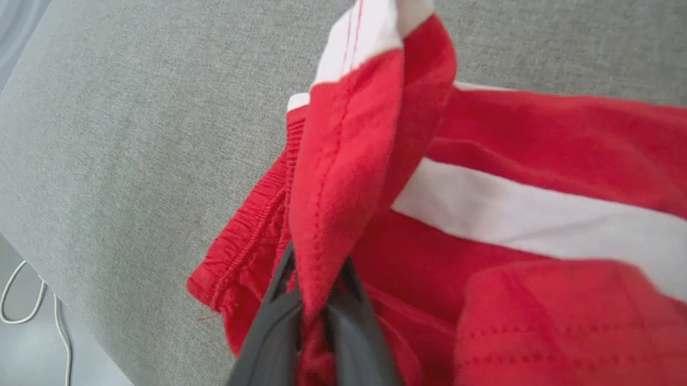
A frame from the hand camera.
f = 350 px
Judging by eye, pixel (18, 326) is 28 in from the camera.
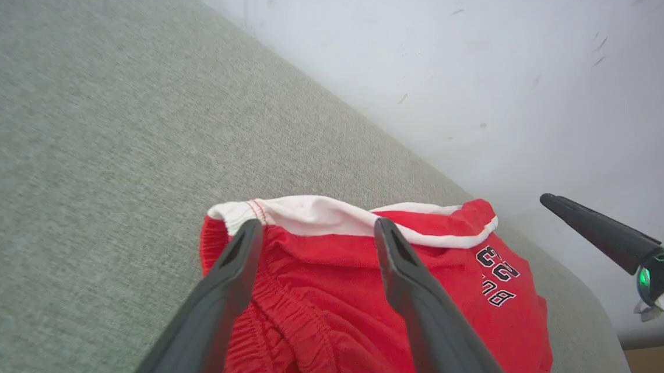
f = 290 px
Judging by eye, the garment at (330, 309) is 6 in from the camera.
